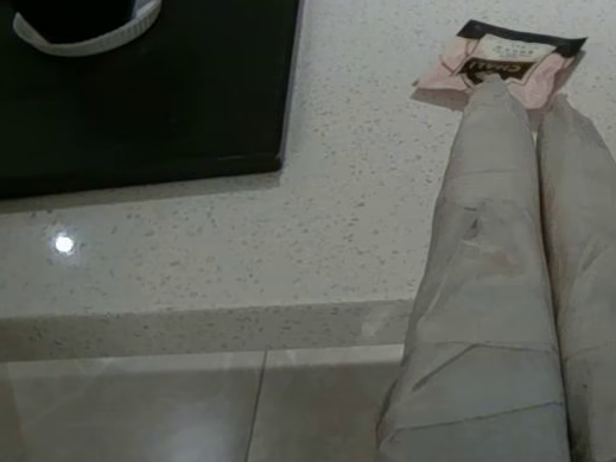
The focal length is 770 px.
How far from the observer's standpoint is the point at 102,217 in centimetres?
45.1

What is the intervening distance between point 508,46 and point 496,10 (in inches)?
1.95

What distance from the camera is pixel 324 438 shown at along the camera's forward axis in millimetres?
1244

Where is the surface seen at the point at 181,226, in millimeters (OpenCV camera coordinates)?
(-65, -3, 432)

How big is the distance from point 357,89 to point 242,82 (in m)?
0.076

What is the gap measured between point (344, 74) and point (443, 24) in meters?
0.081

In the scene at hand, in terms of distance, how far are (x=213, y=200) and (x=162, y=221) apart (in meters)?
0.029

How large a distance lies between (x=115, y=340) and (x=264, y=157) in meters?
0.121

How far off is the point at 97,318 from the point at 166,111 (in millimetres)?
156

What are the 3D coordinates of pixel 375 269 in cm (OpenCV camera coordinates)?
(3.4, 1.8, 38.0)

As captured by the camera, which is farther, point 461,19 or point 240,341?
point 461,19

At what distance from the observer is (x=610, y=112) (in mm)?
421

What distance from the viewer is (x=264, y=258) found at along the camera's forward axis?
1.321 feet

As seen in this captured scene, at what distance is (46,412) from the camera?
142.0cm

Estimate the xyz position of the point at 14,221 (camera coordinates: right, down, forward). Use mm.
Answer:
(-157, -7, 465)

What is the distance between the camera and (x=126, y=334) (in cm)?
40.2

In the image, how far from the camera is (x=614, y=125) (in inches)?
16.24

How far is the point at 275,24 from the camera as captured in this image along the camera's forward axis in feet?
1.801

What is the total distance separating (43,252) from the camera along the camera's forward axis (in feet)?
1.452
